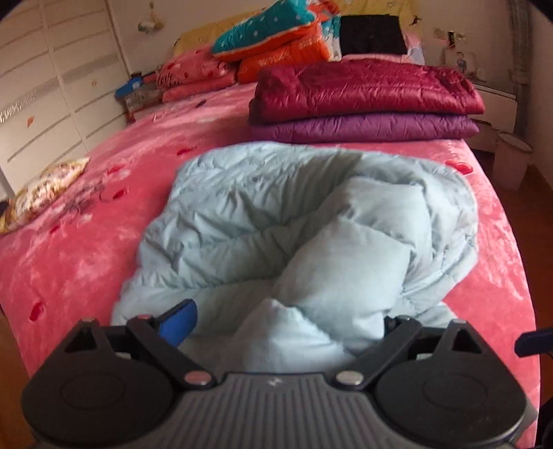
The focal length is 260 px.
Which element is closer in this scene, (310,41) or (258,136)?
(258,136)

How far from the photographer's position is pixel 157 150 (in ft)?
2.245

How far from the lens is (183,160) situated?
57.3 cm

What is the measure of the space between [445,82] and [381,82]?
0.579 ft

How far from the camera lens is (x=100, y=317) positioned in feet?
0.885

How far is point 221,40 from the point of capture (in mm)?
1130

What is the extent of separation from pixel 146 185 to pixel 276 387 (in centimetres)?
56.9

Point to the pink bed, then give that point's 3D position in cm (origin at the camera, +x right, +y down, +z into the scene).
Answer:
[69,249], at (-41.5, 1.2, 40.2)

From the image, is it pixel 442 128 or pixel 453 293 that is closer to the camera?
pixel 453 293

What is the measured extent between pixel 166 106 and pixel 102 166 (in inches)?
36.27

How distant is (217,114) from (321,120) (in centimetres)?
54.3

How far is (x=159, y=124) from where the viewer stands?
38.96 inches

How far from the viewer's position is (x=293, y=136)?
1.583 ft

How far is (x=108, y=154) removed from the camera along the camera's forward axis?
0.866 meters

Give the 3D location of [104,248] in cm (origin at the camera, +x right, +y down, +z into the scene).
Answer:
(-29.5, 1.0, 37.8)

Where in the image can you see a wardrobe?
(41, 86)

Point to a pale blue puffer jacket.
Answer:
[311, 221]

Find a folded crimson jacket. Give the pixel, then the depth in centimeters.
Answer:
(366, 90), 39.9 centimeters

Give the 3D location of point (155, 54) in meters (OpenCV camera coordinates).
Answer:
(-1.167, -1.830, 1.814)

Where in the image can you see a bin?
(512, 159)

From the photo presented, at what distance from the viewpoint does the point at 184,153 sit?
2.004ft

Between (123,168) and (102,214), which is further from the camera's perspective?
(123,168)
